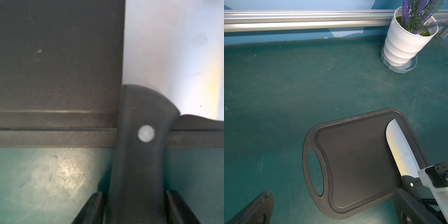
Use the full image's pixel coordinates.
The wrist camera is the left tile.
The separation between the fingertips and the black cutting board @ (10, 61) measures 110 mm.
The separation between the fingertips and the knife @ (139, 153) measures 41 mm.
